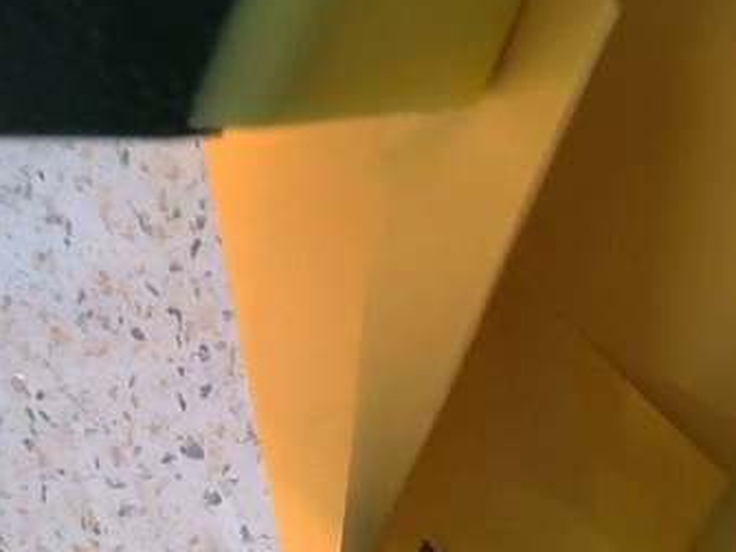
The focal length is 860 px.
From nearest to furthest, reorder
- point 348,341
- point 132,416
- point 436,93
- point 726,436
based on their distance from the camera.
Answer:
point 436,93 < point 726,436 < point 348,341 < point 132,416

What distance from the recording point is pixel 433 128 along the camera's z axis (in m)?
0.092

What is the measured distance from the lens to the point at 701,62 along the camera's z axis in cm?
9.5

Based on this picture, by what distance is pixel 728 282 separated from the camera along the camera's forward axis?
9.5cm

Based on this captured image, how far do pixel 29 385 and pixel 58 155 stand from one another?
0.137 feet

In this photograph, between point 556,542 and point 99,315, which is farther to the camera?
point 99,315

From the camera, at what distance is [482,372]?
109 millimetres

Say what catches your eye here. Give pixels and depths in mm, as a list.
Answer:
- paper [662, 139]: 98 mm

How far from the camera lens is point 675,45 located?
0.096 meters

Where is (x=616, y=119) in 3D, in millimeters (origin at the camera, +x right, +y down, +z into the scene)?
(28, -18, 100)

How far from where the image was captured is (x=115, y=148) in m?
0.139

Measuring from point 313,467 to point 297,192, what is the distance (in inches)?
1.52

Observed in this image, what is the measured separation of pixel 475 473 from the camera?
110 millimetres

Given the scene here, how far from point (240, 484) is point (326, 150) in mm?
52

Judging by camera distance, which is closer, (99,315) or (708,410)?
(708,410)

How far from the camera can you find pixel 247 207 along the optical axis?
0.125m

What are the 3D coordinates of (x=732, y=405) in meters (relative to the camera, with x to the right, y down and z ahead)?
(0.039, 0.014, 0.096)
